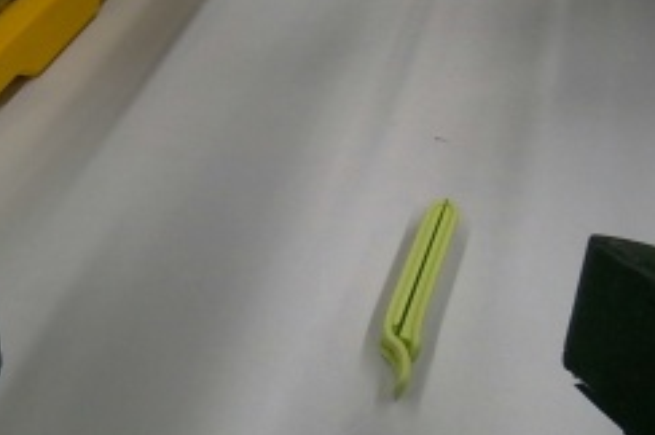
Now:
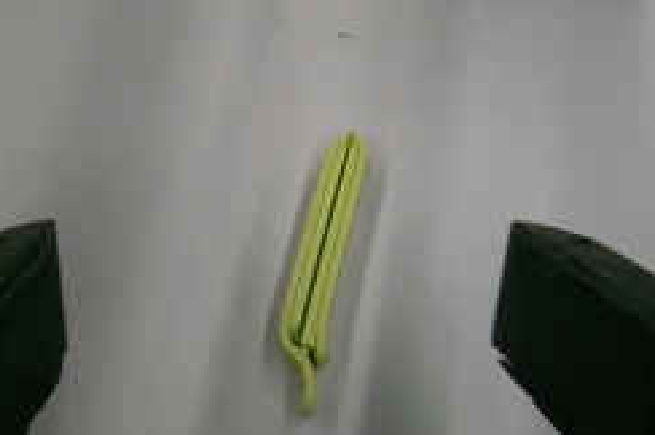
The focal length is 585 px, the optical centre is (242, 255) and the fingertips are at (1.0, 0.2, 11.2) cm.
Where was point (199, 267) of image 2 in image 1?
[318, 280]
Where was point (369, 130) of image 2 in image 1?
[459, 200]
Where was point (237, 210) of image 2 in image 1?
[351, 245]
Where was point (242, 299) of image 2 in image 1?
[350, 308]
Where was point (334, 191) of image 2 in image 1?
[430, 237]
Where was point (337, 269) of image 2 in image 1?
[430, 290]
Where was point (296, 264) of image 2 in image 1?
[399, 283]
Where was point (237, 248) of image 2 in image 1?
[349, 270]
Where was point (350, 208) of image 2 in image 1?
[442, 250]
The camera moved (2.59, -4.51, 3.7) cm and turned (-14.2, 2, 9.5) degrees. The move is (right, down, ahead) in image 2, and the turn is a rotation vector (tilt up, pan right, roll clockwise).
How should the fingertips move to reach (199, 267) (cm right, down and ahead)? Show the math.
Same point in image 1: (318, 280)
Lens distortion: small
Without the rotation = (318, 280) rotated by (14.2, -2, -9.5) degrees = (290, 123)
Parallax in y = 123 − 267 = -144 px
Pixels from centre = 123 − 255 = -132 px
Depth = (focal length × move down − pixels from centre × move ahead) / parallax = (585 × (-4.51) − (-132) × 3.7) / (-144) = (-2638.35 − (-488.4)) / (-144) = -2149.95 / (-144) = 14.9 cm
Right of the camera = (x − centre x) × depth / focal length = (199 − 242) × 14.9 / 585 = -1.1 cm
Down from the camera = (y − centre y) × depth / focal length = (267 − 255) × 14.9 / 585 = 0.3 cm
Offset = (right, down, depth) − fingertips = (-1.1, 0.3, 14.9) − (1.0, 0.2, 11.2) = (-2.1, 0.1, 3.7) cm
Between the fingers? no
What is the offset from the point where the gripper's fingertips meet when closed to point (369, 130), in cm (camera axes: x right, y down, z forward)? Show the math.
Same point in image 1: (459, 200)
Lens distortion: small
Without the rotation = (459, 200) rotated by (14.2, -2, -9.5) degrees = (424, 13)
Parallax in y = 13 − 130 = -117 px
Pixels from centre = 13 − 255 = -242 px
Depth = (focal length × move down − pixels from centre × move ahead) / parallax = (585 × (-4.51) − (-242) × 3.7) / (-117) = (-2638.35 − (-895.4)) / (-117) = -1742.95 / (-117) = 14.9 cm
Right of the camera = (x − centre x) × depth / focal length = (369 − 242) × 14.9 / 585 = 3.2 cm
Down from the camera = (y − centre y) × depth / focal length = (130 − 255) × 14.9 / 585 = -3.2 cm
Offset = (right, down, depth) − fingertips = (3.2, -3.2, 14.9) − (1.0, 0.2, 11.2) = (2.2, -3.4, 3.7) cm
Between the fingers? no
